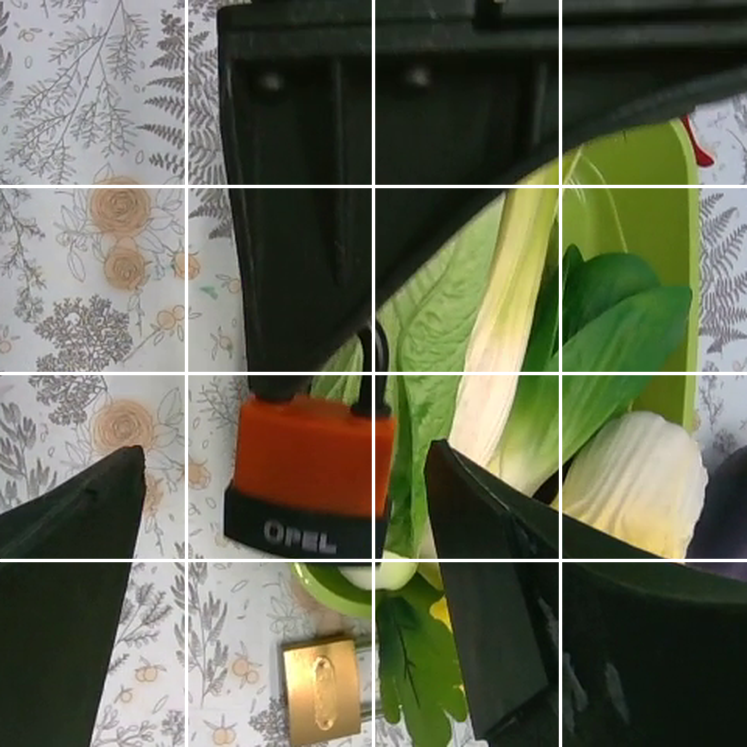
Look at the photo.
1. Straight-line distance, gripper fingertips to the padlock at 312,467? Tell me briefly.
That's about 0.012 meters.
